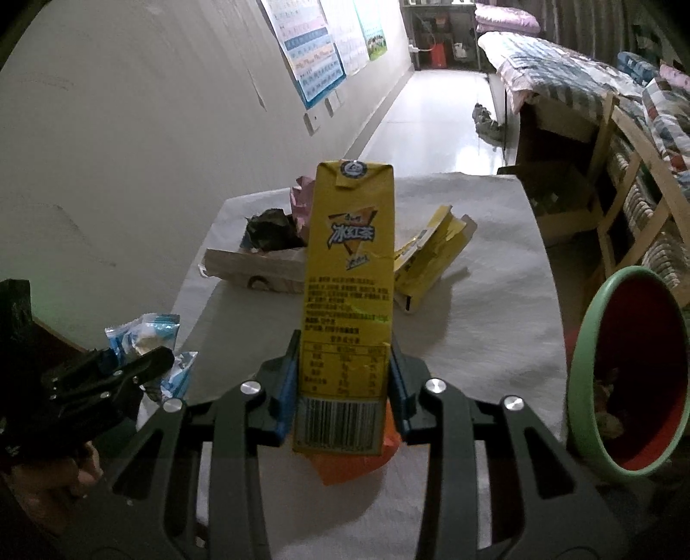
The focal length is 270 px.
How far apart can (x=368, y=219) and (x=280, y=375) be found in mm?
70

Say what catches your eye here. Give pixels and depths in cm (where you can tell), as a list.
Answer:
- orange wrapper (353, 461)
- torn yellow box (431, 263): 26.0 cm
- tall yellow iced-tea carton (349, 301): 10.0 cm

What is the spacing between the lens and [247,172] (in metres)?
0.68

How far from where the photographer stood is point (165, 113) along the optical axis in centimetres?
40.6

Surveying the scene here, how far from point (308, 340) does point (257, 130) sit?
2.478ft

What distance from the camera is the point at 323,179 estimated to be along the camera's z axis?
0.374ft

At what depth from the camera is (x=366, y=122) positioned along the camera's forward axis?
4.201ft

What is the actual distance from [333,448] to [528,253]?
0.30 metres

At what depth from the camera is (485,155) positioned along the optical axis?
103.6 cm

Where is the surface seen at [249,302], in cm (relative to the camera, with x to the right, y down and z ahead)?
(-12.3, 4.1, 33.4)

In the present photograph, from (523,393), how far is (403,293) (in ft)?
0.52

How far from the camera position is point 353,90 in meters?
1.09

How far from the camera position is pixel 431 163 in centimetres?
109.8

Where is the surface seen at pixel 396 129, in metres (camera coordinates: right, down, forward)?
(0.298, -0.796, 1.332)

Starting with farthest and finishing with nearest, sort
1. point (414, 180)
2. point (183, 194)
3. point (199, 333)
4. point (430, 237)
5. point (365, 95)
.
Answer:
1. point (365, 95)
2. point (183, 194)
3. point (414, 180)
4. point (199, 333)
5. point (430, 237)

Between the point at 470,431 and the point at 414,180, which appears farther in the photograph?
the point at 414,180

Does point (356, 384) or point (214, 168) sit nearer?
point (356, 384)

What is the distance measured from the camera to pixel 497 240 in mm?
282
